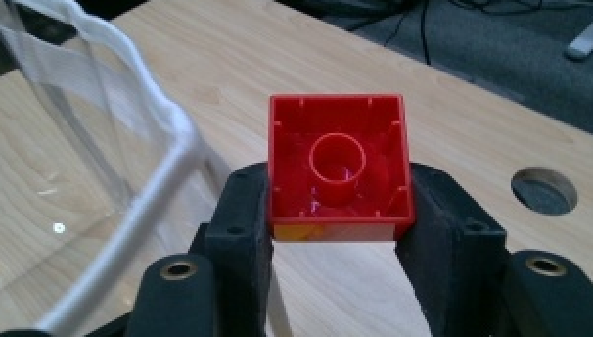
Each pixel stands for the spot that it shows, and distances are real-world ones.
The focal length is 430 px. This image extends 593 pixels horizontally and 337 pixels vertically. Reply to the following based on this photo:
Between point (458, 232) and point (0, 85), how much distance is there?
0.579 meters

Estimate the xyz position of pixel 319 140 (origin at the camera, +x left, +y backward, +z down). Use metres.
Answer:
(-0.005, -0.096, -0.006)

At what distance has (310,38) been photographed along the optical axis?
50.8 centimetres

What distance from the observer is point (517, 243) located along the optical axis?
31.2 centimetres

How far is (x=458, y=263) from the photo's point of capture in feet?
0.236

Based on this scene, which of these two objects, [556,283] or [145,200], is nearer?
[556,283]

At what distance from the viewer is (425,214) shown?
3.32 inches

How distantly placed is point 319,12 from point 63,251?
159.7 cm

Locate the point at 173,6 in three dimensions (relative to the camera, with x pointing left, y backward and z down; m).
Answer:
(0.170, -0.584, -0.222)

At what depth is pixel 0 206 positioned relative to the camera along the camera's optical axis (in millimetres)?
377

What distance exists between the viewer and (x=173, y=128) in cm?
11.8

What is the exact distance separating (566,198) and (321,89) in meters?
0.244

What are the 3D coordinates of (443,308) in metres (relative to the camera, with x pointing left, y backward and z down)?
(-0.026, -0.076, 0.025)

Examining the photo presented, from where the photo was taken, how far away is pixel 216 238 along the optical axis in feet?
0.236

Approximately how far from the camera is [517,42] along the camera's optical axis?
153.8 cm

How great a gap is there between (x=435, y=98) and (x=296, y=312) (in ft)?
0.829

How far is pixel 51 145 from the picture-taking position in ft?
1.386

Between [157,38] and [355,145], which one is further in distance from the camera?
[157,38]

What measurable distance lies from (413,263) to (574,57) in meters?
1.687

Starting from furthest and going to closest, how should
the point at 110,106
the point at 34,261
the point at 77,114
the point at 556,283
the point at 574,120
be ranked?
the point at 574,120 → the point at 34,261 → the point at 77,114 → the point at 110,106 → the point at 556,283

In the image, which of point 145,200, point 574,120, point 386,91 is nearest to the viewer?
point 145,200

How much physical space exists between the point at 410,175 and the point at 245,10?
520mm

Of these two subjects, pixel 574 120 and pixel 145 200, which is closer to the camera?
pixel 145 200
